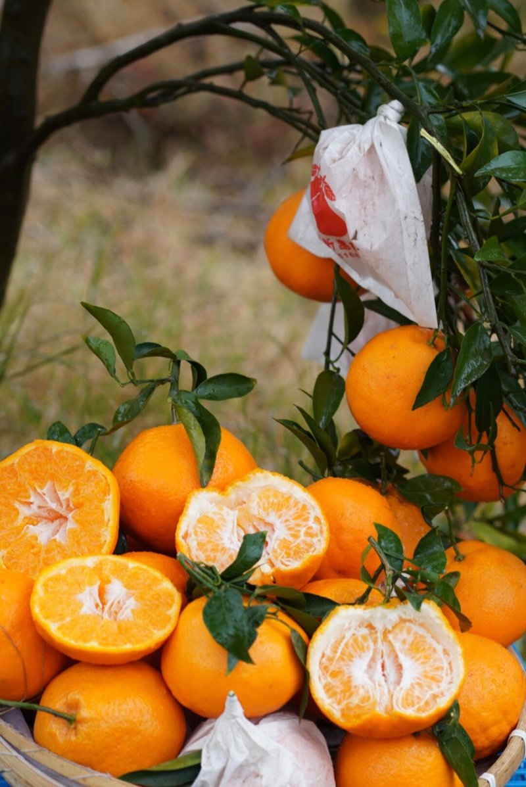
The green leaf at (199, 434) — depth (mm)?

approx. 753 mm

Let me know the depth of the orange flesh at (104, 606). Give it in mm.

approx. 696 mm

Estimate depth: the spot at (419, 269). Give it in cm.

approx. 77.8 cm

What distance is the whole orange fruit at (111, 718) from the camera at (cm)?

approx. 65.6 cm

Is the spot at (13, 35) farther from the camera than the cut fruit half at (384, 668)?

yes

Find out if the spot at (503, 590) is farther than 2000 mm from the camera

no

